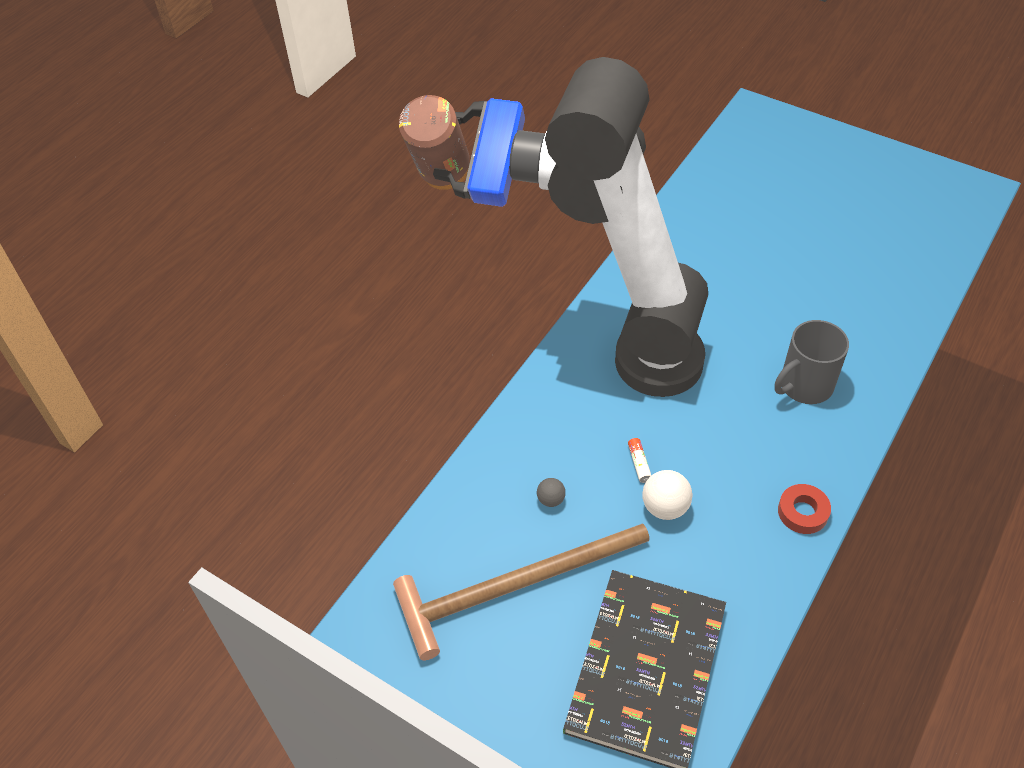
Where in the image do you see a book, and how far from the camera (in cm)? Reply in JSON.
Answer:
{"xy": [646, 670], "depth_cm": 130.5}

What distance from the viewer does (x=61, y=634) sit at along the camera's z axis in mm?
2257

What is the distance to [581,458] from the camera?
1519 millimetres

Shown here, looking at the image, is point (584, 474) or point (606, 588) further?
point (584, 474)

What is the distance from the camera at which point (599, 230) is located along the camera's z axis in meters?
2.953

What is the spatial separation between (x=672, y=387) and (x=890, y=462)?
112.1cm

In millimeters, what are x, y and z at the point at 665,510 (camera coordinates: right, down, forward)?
(203, 167, 1412)

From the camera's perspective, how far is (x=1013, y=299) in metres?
2.758

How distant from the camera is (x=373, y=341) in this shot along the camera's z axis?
107.46 inches

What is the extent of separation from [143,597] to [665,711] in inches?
56.07

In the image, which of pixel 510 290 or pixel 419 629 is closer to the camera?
pixel 419 629

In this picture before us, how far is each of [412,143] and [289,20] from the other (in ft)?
6.574

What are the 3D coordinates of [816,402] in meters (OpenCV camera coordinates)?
(0.446, 0.027, 1.563)

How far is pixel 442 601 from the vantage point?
1361 millimetres

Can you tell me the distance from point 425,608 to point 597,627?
219 millimetres

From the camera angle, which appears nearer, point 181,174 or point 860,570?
point 860,570

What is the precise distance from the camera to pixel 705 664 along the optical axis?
1.307 metres

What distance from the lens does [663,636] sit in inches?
52.41
